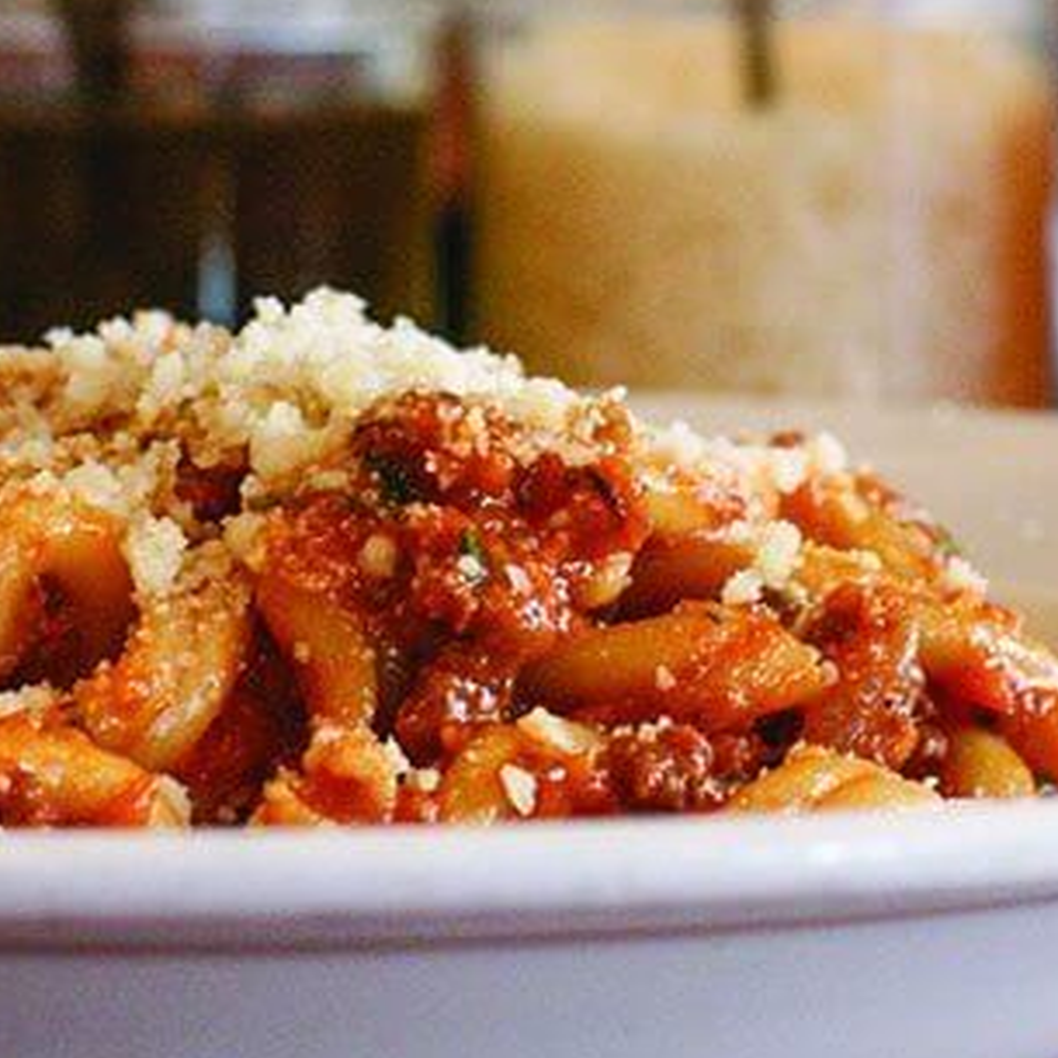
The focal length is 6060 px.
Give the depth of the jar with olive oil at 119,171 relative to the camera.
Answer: 88.7 cm
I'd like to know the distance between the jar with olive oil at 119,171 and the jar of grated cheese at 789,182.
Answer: 9.8 cm
